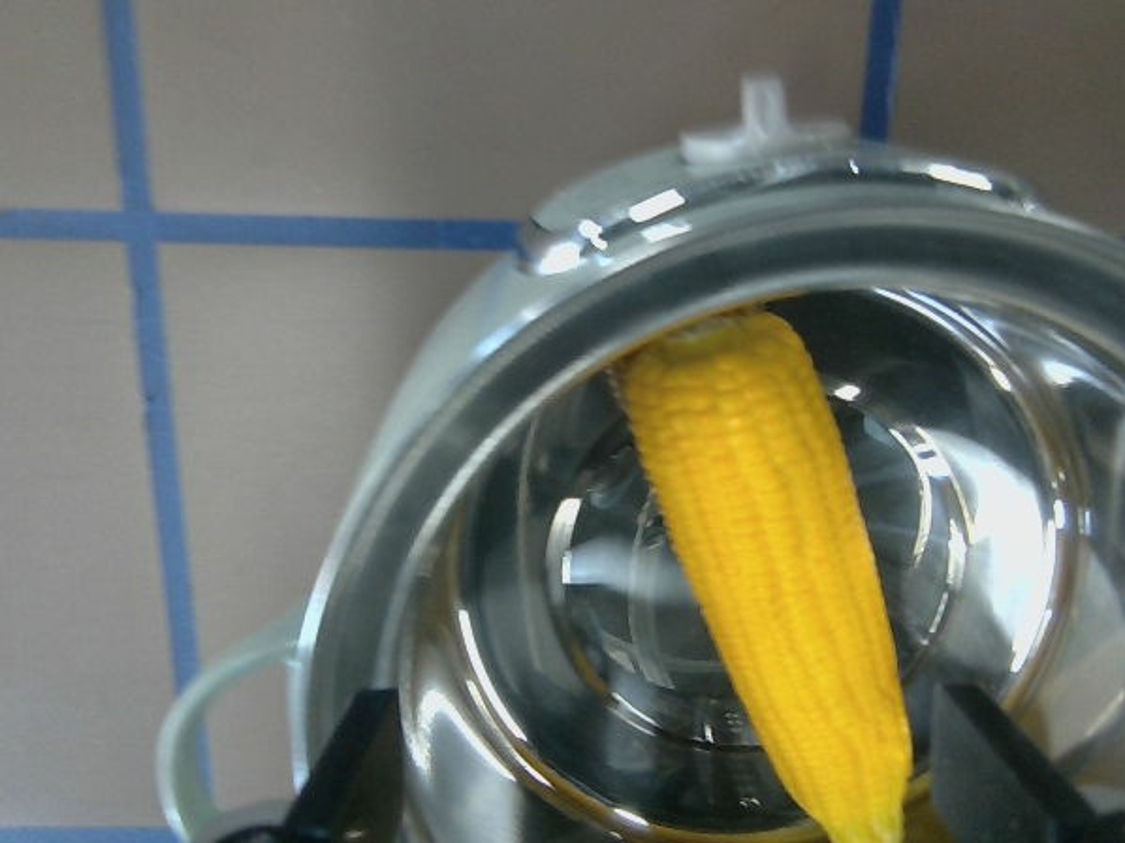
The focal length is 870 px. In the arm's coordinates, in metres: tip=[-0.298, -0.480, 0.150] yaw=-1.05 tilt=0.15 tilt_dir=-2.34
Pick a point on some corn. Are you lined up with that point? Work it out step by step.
Corn: pixel (734, 429)
Going straight down, the gripper lands at: (619, 501)
Error right in the picture ≈ 0.024 m
Error up in the picture ≈ 0.037 m
Picture right, in the arm's axes = (cos(yaw), sin(yaw)) = (cos(-1.05), sin(-1.05)) = (0.498, -0.867)
Picture up, in the arm's axes = (-sin(yaw), cos(yaw)) = (0.867, 0.498)
Move = error right · picture right + error up · picture up = 0.024 · (0.498, -0.867) + 0.037 · (0.867, 0.498) = (0.044, -0.002) m
New position = tip + move = (-0.298, -0.480) + (0.044, -0.002) = (-0.254, -0.482) m
Distance to move = √(0.044² + (-0.002)²) = 0.044 m
Lined up (within 0.02 m)? 0.044 ≥ 0.02, so no
